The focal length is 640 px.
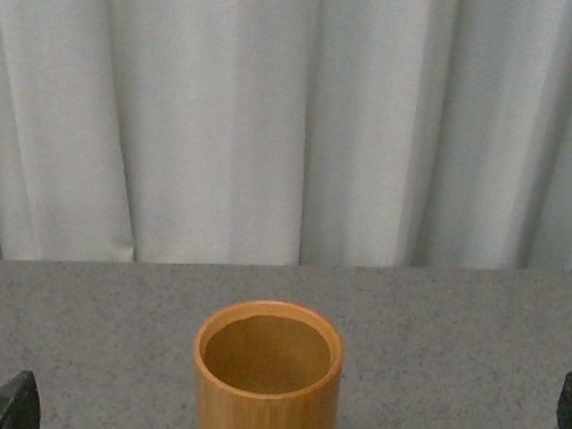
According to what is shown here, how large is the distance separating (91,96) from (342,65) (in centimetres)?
23.0

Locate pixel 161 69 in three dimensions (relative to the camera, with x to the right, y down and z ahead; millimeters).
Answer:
(-114, -132, 575)

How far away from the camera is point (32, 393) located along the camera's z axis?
93 mm

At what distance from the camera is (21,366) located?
1.635ft

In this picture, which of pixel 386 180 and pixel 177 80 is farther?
pixel 386 180

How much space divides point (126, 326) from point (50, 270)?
0.126 meters

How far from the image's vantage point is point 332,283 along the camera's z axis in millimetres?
625

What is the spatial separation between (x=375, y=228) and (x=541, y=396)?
8.83 inches

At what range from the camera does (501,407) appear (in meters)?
0.490

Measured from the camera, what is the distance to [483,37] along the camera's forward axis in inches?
23.98

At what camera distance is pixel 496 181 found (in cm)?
64.8

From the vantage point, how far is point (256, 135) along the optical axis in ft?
1.914

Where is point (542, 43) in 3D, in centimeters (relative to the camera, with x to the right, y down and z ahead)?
(22.3, -14.8, 57.7)

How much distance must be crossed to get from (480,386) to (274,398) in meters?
0.262

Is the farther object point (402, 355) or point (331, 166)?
point (331, 166)

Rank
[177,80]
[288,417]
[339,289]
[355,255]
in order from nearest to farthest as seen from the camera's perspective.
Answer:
[288,417]
[177,80]
[339,289]
[355,255]

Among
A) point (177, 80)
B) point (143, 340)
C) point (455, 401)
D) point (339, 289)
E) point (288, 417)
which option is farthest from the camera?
point (339, 289)

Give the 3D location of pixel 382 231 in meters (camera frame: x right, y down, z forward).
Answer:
(0.096, 0.018, 0.652)

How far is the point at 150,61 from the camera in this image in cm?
57.2

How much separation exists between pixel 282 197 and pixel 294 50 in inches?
5.60

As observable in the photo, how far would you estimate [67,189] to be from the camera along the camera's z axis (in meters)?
0.597

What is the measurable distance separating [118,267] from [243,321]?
30.6 centimetres
